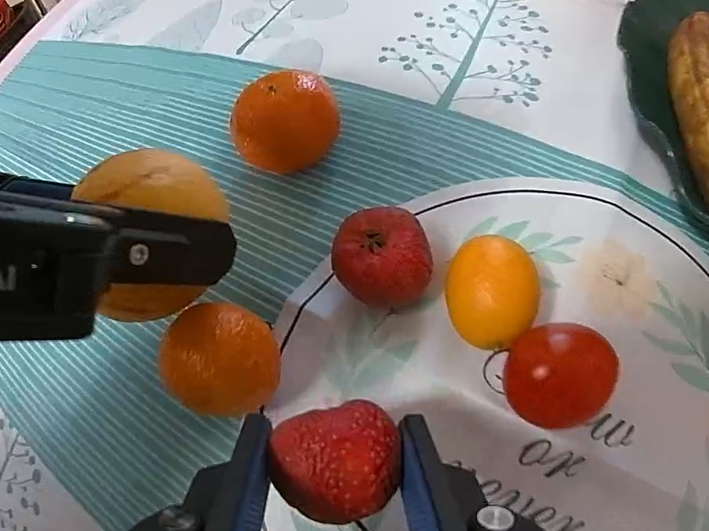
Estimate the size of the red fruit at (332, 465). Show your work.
Real size: about 3.2 cm
Edges: (272, 480), (401, 449)
Apparent size = sqrt((401 - 272)^2 + (480 - 449)^2) = 133 px
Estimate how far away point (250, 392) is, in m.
0.144
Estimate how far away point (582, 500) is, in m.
0.129
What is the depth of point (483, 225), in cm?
17.2
